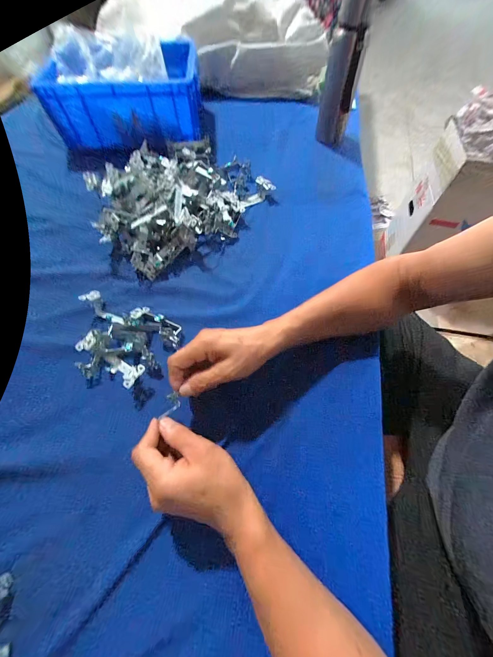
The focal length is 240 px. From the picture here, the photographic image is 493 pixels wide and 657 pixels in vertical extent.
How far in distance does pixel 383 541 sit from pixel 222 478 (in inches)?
8.78

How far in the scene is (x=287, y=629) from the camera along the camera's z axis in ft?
0.657

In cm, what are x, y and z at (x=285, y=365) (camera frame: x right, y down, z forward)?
(5.6, 5.4, 35.6)

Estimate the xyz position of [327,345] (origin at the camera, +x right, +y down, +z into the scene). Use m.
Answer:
(0.119, 0.025, 0.360)

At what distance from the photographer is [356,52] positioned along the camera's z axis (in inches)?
20.07

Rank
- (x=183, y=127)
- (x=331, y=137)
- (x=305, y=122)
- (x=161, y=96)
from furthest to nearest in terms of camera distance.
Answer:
1. (x=305, y=122)
2. (x=331, y=137)
3. (x=183, y=127)
4. (x=161, y=96)

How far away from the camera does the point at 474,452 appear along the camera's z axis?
9.32 inches

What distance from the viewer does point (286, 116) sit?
2.544ft

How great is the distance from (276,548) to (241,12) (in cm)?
121.9

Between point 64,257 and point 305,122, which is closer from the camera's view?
point 64,257

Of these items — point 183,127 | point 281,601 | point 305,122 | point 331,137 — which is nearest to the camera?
point 281,601

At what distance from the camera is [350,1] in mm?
452

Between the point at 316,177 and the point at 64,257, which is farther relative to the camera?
the point at 316,177

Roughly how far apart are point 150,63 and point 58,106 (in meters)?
0.229

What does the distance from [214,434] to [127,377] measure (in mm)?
137

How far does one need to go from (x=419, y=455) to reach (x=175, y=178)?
678 millimetres

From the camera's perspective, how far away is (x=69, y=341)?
367 mm

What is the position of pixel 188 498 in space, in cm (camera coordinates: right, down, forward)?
(-5.3, 15.5, 22.3)

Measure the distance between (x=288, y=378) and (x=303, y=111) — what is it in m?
0.858

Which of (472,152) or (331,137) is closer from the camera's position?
(331,137)

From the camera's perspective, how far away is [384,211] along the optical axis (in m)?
1.624

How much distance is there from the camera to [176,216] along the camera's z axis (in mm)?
439

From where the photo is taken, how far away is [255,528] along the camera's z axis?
0.764 ft
